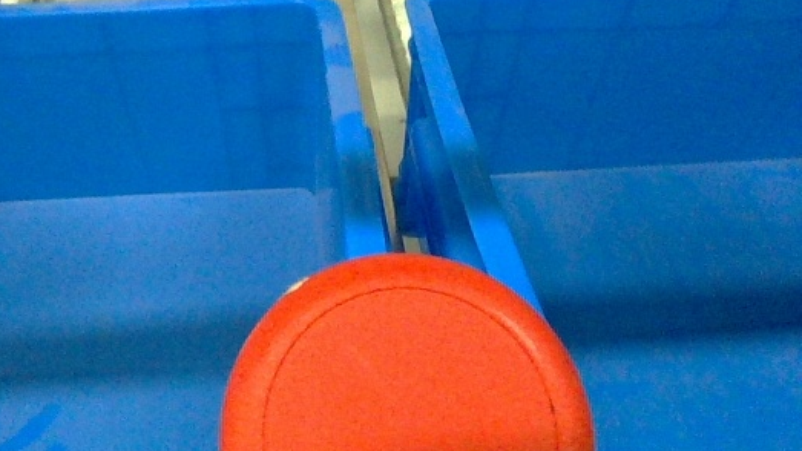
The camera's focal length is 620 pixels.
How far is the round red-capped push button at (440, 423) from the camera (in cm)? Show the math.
Real size ≈ 3.8 cm
Edge pixels: (221, 423), (592, 423)
Size in pixels = 592 − 221 = 371 px
Depth = focal length × real size / size in pixels = 620 × 3.8 / 371 = 6.4 cm
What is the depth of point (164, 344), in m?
0.398
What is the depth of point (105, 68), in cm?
38.7
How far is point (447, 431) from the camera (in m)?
0.062
